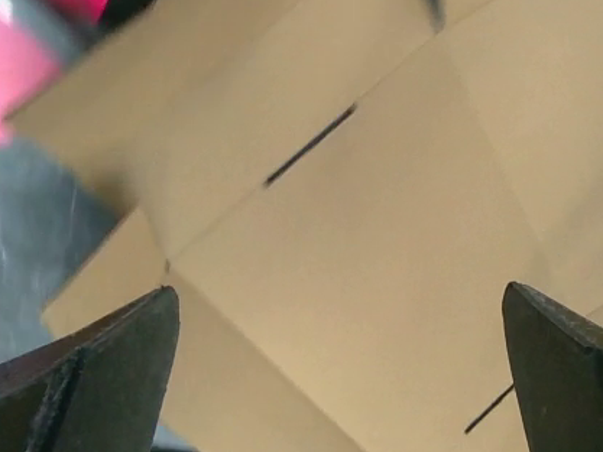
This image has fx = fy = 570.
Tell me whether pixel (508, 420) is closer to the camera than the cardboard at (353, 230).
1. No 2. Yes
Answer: 1
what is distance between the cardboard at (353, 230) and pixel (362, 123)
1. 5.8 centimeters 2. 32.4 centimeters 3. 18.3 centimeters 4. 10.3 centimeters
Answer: 1
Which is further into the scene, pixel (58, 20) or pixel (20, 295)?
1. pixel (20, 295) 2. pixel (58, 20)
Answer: 1
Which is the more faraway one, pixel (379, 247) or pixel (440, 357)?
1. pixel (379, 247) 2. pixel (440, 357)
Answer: 2
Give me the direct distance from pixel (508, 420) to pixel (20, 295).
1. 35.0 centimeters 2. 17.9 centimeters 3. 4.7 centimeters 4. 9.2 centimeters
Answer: 1
